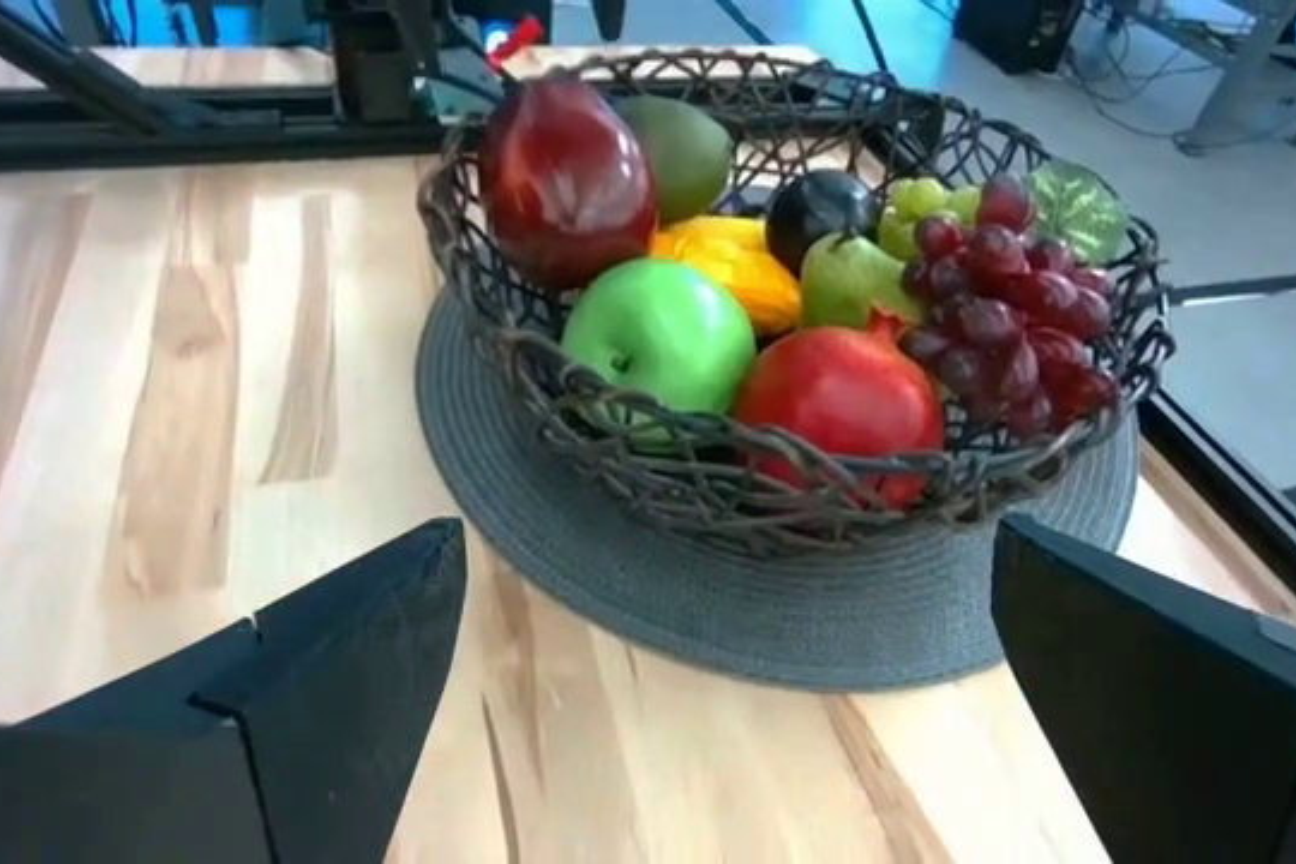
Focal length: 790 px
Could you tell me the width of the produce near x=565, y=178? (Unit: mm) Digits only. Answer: 69
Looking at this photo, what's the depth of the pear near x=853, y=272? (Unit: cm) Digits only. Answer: 31.6
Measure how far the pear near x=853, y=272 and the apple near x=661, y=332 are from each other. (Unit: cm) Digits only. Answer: 8.3
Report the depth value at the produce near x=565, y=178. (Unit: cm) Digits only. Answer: 31.6
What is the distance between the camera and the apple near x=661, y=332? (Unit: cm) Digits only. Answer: 30.0
